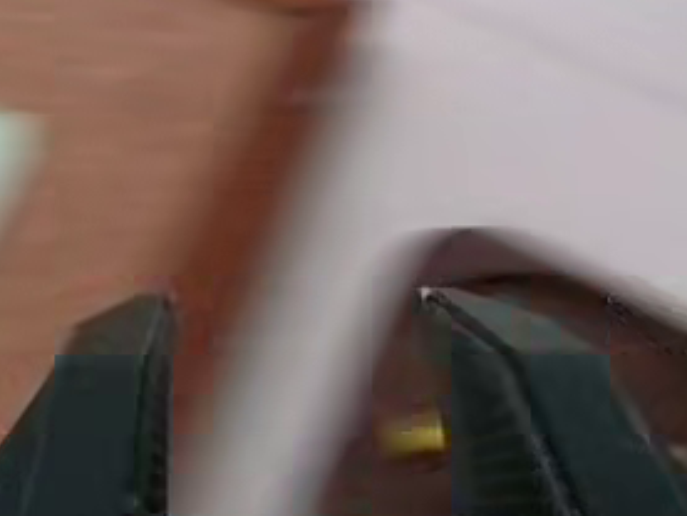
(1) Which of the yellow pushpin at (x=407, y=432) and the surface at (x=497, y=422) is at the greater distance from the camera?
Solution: The yellow pushpin at (x=407, y=432)
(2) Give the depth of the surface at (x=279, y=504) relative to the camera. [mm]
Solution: Approximately 165 mm
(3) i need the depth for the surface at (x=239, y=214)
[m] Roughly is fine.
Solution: Approximately 0.18 m
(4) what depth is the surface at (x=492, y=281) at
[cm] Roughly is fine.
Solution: Approximately 20 cm
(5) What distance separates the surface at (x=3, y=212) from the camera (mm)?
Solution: Approximately 169 mm
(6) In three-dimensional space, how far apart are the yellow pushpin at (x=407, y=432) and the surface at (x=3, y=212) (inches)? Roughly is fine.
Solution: Approximately 3 in
